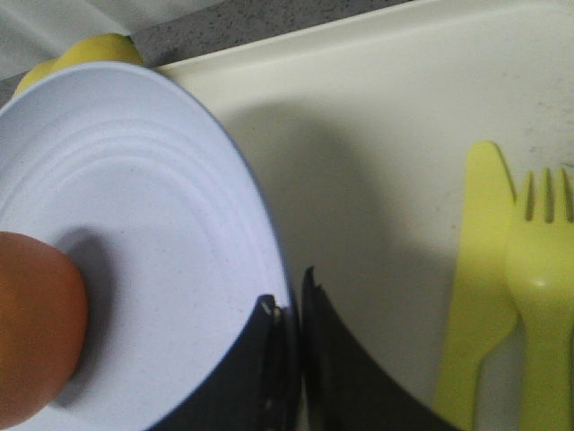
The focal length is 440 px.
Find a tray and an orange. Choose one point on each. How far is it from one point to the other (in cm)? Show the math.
Tray: at (377, 162), depth ≈ 20.0 cm
Orange: at (37, 332), depth ≈ 15.7 cm
Difference across the image ≈ 14.4 cm
Depth difference = 20.0 - 15.7 = 4.3 cm
Straight-line distance = sqrt(difference across the image^2 + depth difference^2) = sqrt(14.4^2 + 4.3^2) = 15.0 cm
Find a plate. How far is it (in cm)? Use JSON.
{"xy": [143, 234], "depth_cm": 17.5}
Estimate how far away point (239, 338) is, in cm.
9.1
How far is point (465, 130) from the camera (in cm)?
18.2
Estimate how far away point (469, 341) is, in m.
0.152
